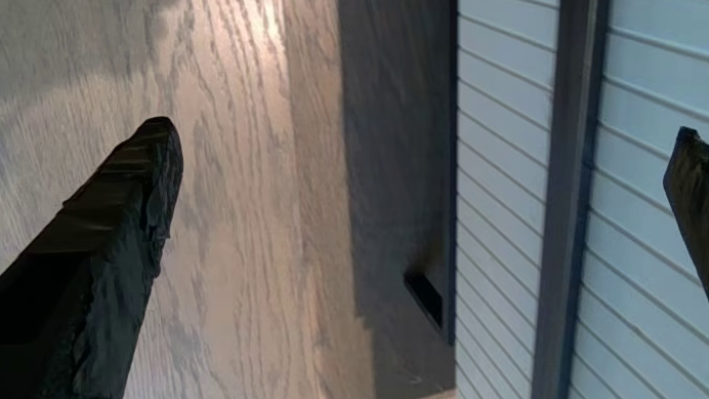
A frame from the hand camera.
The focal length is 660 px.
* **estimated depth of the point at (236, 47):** 49.8 cm.
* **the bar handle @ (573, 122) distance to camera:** 29.0 cm.
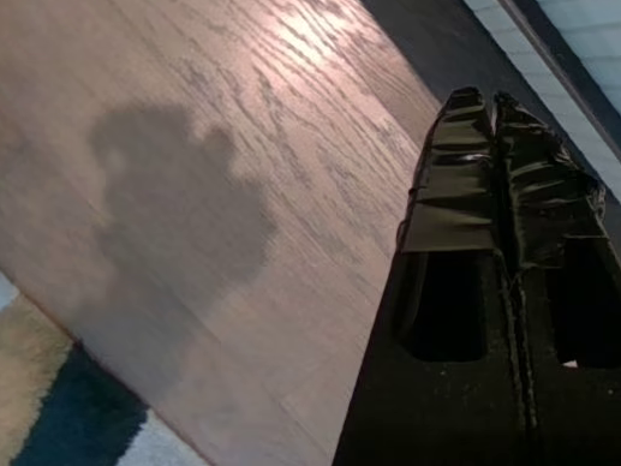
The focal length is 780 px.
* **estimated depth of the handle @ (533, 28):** 43.4 cm.
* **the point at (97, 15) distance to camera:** 68.1 cm.
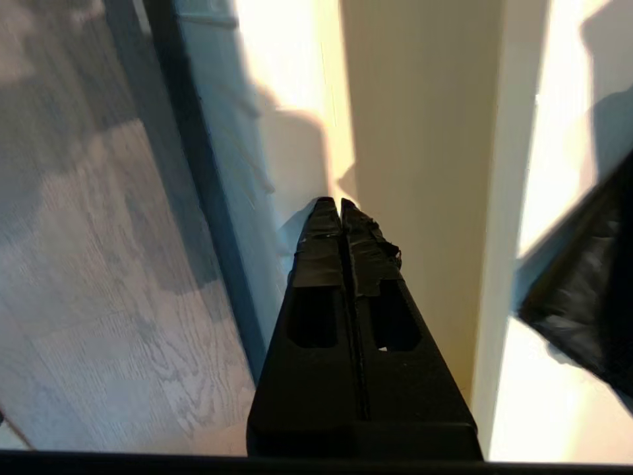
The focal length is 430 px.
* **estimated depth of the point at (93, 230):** 51.1 cm.
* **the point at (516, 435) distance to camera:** 22.7 cm.
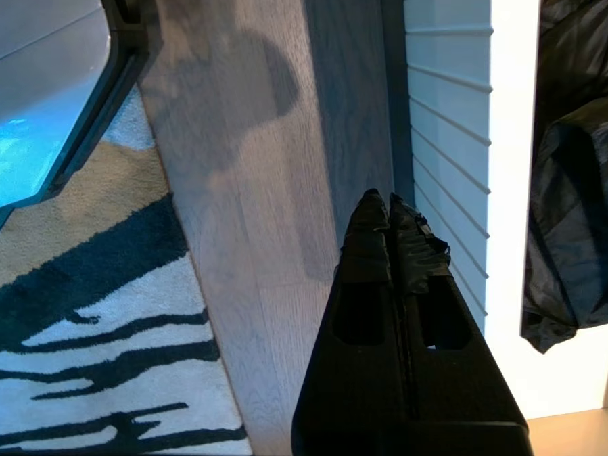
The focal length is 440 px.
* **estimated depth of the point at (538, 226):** 22.9 cm.
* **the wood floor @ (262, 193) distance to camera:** 61.4 cm.
